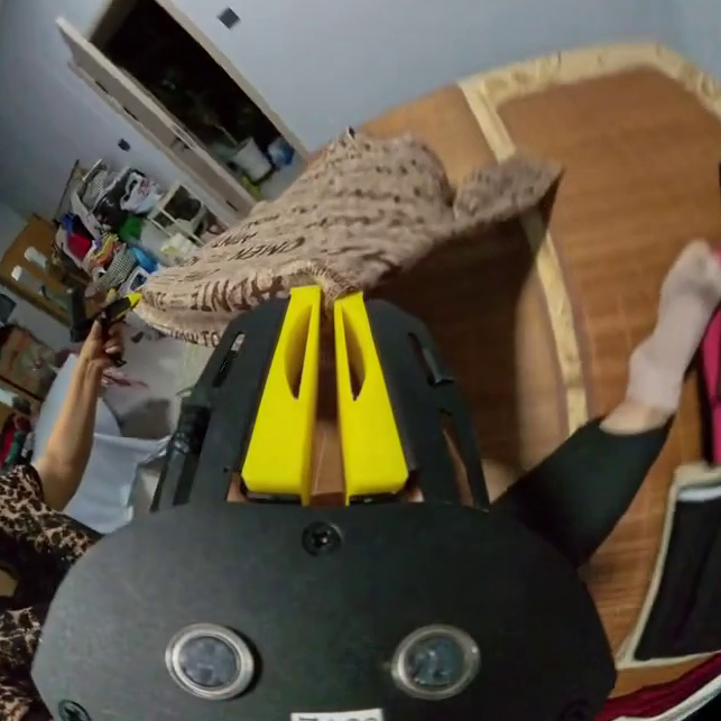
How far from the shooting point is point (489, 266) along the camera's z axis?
0.62m

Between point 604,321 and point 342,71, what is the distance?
1.93 m

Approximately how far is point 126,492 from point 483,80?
2411 millimetres

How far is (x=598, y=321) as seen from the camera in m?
0.47

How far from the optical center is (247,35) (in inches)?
44.25

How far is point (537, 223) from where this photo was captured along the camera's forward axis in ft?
1.94

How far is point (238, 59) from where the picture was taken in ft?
4.21

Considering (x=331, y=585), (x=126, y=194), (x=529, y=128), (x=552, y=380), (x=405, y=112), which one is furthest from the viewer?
(x=126, y=194)

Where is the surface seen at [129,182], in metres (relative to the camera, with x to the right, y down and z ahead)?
(-2.141, -1.576, 2.109)

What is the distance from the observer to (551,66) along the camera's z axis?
71.1cm

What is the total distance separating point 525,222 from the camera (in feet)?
1.99

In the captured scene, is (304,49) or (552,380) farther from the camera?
(304,49)

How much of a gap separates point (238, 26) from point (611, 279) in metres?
2.20

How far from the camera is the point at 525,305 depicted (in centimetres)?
55.3

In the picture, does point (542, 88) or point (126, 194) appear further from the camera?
point (126, 194)

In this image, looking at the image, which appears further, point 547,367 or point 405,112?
point 405,112

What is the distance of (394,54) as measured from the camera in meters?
1.21

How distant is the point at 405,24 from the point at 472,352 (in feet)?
5.75

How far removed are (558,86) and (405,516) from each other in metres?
1.28

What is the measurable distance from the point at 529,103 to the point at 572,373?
88.1 centimetres

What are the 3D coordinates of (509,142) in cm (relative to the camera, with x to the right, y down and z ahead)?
(44.5, -59.3, 70.9)

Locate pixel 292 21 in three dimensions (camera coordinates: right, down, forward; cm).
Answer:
(-33.8, -183.6, 105.3)

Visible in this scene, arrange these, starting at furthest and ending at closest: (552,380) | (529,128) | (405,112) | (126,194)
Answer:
1. (126,194)
2. (405,112)
3. (529,128)
4. (552,380)
